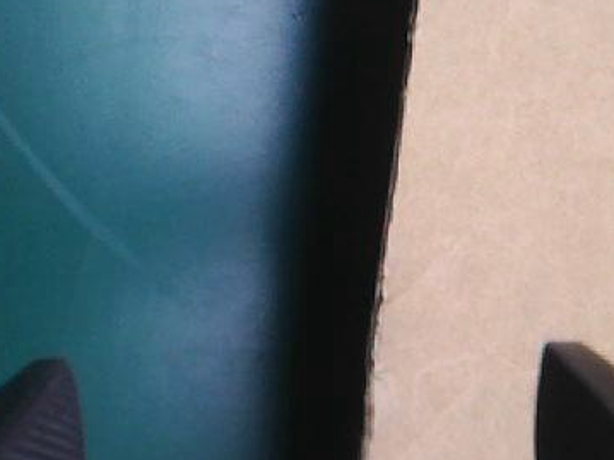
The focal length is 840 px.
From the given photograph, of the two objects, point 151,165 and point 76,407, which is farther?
point 151,165

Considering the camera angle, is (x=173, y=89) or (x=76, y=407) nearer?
(x=76, y=407)

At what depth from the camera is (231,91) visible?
0.202m

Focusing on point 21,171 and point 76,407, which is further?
point 21,171

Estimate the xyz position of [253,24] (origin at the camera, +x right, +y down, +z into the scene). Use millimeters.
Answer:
(-13, -49, 201)

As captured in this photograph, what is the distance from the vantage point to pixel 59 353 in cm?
20.3

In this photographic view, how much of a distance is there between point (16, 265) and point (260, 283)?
0.058 m

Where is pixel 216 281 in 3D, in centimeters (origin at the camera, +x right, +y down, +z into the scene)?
(-2.3, 1.3, 21.0)

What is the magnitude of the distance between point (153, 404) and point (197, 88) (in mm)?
79

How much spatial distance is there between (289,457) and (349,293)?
46 mm

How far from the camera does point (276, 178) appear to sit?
21.0cm

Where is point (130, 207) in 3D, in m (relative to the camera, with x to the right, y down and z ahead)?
(-0.042, -0.005, 0.202)

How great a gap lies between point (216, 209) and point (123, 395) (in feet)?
0.167

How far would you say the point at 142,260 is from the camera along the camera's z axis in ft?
0.673

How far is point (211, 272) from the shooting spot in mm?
210

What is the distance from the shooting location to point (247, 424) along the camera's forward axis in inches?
8.63

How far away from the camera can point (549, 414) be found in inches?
4.49

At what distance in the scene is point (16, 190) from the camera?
19.4cm

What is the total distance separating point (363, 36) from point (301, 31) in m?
0.015

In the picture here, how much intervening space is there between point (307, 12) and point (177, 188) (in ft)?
0.176

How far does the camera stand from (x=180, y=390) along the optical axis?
0.213m
